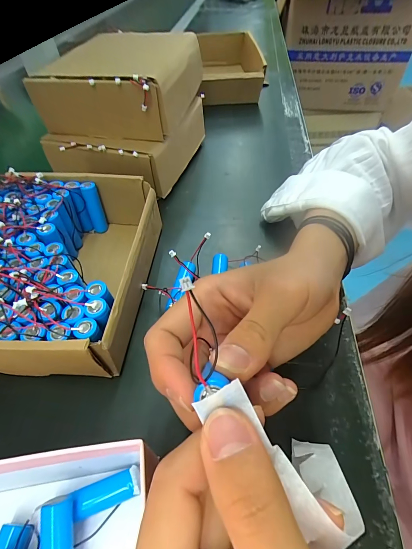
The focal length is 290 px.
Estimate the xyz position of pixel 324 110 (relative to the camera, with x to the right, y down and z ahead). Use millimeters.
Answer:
(549, -762, 1331)

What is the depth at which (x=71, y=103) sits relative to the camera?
0.282 m

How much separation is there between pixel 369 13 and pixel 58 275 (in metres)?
1.377

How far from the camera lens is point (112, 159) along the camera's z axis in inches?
11.70

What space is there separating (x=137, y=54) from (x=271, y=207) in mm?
278

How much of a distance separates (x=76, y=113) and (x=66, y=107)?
0.010m

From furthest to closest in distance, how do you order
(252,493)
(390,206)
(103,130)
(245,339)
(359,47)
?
(359,47)
(103,130)
(390,206)
(245,339)
(252,493)

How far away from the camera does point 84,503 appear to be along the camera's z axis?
0.150 meters

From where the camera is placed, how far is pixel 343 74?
3.871 ft

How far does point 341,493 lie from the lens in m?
0.119

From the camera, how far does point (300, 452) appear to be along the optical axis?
5.59 inches

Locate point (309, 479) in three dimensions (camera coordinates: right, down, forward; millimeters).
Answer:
(47, 94, 131)

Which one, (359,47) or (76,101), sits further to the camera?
(359,47)

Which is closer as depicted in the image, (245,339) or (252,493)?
(252,493)

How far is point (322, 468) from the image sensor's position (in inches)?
5.22

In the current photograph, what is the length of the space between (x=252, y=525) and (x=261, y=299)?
0.264 ft

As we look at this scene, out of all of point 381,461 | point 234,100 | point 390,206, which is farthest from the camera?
point 234,100

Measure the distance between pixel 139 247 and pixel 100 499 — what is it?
15.6 centimetres

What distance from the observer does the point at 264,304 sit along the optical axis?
13.0cm

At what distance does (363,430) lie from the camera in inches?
7.13

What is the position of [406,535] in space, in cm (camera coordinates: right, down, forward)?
(18.7, 24.5, 26.9)

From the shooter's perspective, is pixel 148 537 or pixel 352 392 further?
pixel 352 392

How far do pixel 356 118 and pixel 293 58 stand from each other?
533 mm
